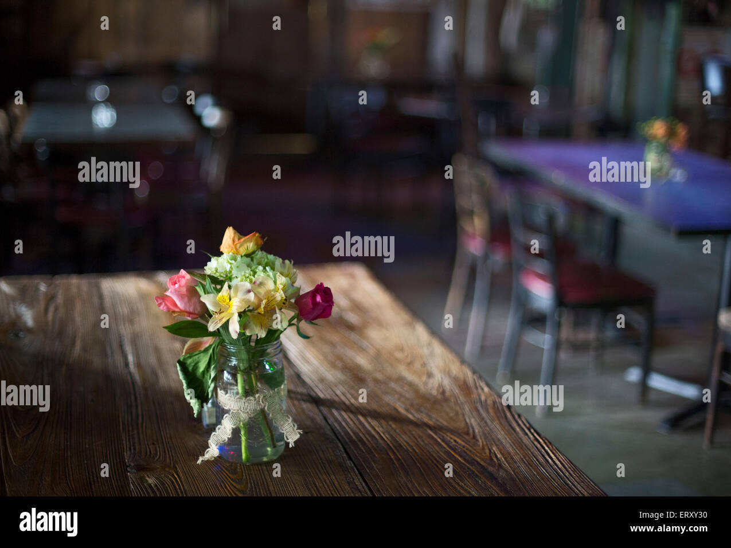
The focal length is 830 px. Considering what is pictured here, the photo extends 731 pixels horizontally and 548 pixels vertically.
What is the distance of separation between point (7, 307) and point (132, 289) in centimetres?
31

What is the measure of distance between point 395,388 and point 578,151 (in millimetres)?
2758

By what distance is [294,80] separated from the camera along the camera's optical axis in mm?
7163

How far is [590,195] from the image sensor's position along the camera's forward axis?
319 cm

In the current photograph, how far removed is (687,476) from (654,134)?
1454 millimetres

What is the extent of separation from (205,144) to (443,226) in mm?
1739

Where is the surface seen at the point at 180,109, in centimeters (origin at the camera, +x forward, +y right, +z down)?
(539, -120, -107)

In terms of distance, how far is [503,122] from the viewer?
6.36m

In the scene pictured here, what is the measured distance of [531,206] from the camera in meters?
3.01

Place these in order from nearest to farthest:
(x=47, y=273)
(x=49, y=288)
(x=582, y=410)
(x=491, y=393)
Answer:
(x=491, y=393)
(x=49, y=288)
(x=582, y=410)
(x=47, y=273)

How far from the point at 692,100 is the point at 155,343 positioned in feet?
15.4

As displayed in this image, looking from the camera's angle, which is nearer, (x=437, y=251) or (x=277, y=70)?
(x=437, y=251)

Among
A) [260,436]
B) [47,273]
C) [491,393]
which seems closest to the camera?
[260,436]

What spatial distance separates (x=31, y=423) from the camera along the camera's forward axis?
1488mm

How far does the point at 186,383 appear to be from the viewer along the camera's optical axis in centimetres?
131

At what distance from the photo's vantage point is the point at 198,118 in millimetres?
5614

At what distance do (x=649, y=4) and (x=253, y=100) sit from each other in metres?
3.42

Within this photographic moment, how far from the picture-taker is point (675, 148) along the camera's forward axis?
3744 mm

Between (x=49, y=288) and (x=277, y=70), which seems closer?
(x=49, y=288)

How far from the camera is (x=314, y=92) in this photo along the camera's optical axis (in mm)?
7280

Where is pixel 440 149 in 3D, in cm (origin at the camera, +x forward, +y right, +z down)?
(708, 64, -106)

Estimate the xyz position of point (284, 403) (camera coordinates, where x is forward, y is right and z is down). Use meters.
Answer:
(1.37, -0.13, 0.21)

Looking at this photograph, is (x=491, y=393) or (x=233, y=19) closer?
(x=491, y=393)
